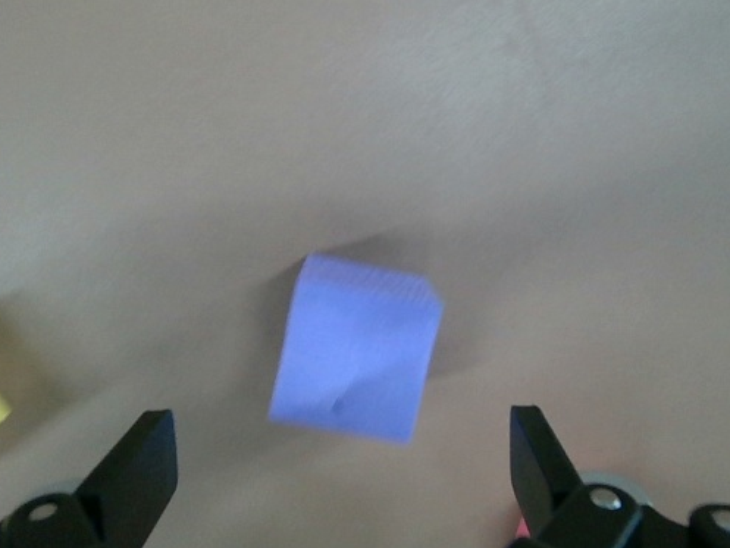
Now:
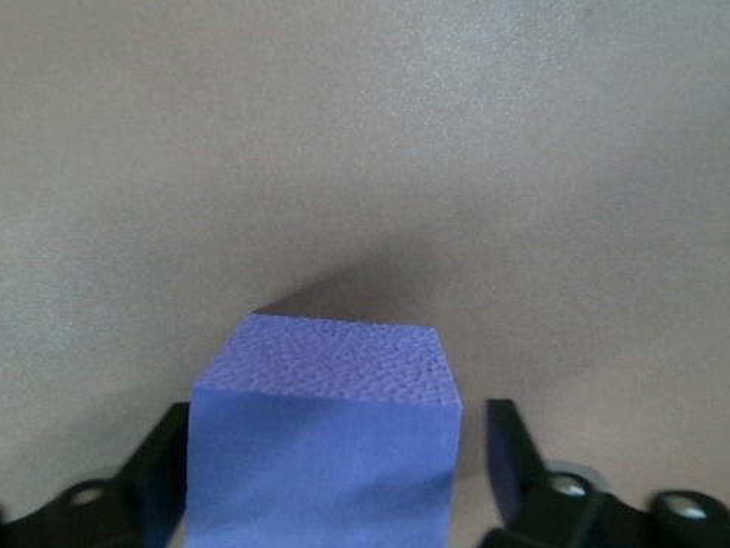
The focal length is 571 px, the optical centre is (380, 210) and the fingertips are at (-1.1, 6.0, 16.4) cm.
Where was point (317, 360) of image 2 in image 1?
[359, 280]
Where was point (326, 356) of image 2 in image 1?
[363, 280]
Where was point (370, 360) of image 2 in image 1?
[387, 285]
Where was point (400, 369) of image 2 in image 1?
[406, 291]
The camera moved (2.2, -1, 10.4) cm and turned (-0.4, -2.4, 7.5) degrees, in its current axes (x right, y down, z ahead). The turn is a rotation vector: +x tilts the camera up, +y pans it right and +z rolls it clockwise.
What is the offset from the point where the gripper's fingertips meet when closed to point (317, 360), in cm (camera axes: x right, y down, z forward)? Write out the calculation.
Same point in image 1: (359, 280)
Lens distortion: small
Without the rotation = (359, 280) rotated by (0.4, 2.4, -7.5) degrees = (392, 277)
Shift in y = 277 − 360 = -83 px
Pixels from centre = 277 − 210 = 67 px
Depth = (focal length × move down − pixels from centre × move ahead) ÷ shift = (571 × (-1) − 67 × 10.4) ÷ (-83) = (-571 − 696.8) ÷ (-83) = -1267.8 ÷ (-83) = 15.3 cm
Right of the camera = (x − centre x) × depth ÷ focal length = (317 − 380) × 15.3 ÷ 571 = -1.7 cm
Down from the camera = (y − centre y) × depth ÷ focal length = (360 − 210) × 15.3 ÷ 571 = 4.0 cm
Offset = (right, down, depth) − fingertips = (-1.7, 4.0, 15.3) − (-1.1, 6.0, 16.4) = (-0.6, -2.0, -1.1) cm
Would closing now pinch that exact spot? no
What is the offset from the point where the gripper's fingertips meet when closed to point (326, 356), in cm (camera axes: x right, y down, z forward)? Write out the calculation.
Same point in image 1: (363, 280)
Lens distortion: small
Without the rotation = (363, 280) rotated by (0.4, 2.4, -7.5) degrees = (396, 276)
Shift in y = 276 − 356 = -80 px
Pixels from centre = 276 − 210 = 66 px
Depth = (focal length × move down − pixels from centre × move ahead) ÷ shift = (571 × (-1) − 66 × 10.4) ÷ (-80) = (-571 − 686.4) ÷ (-80) = -1257.4 ÷ (-80) = 15.7 cm
Right of the camera = (x − centre x) × depth ÷ focal length = (326 − 380) × 15.7 ÷ 571 = -1.5 cm
Down from the camera = (y − centre y) × depth ÷ focal length = (356 − 210) × 15.7 ÷ 571 = 4.0 cm
Offset = (right, down, depth) − fingertips = (-1.5, 4.0, 15.7) − (-1.1, 6.0, 16.4) = (-0.4, -2.0, -0.7) cm
Would closing now pinch that exact spot? no
